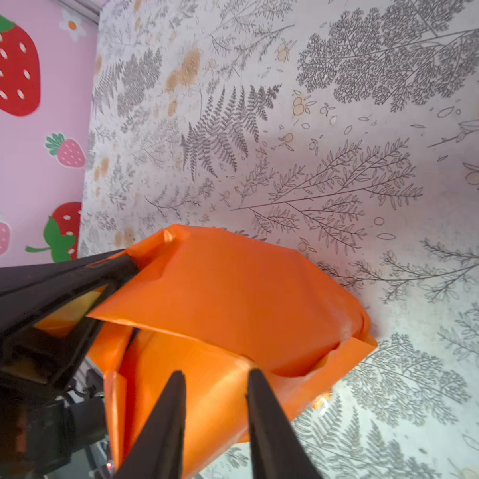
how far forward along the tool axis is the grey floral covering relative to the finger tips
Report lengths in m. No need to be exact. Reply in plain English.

The grey floral covering is 0.15 metres ahead.

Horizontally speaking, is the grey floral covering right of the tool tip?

yes

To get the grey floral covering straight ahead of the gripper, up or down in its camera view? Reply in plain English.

Up from the camera's view.

